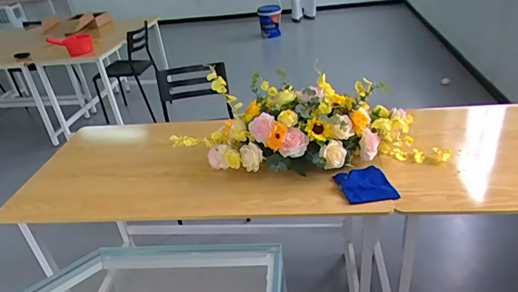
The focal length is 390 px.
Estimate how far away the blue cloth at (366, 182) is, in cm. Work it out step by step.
Opposite edges: (332, 176), (400, 196)
Actual span ≈ 20.7 cm
Span in the image = √((400 − 332)² + (196 − 176)²) = 71 px
Depth = focal length × actual span / span in the image = 390 × 20.7 / 71 = 113.7 cm
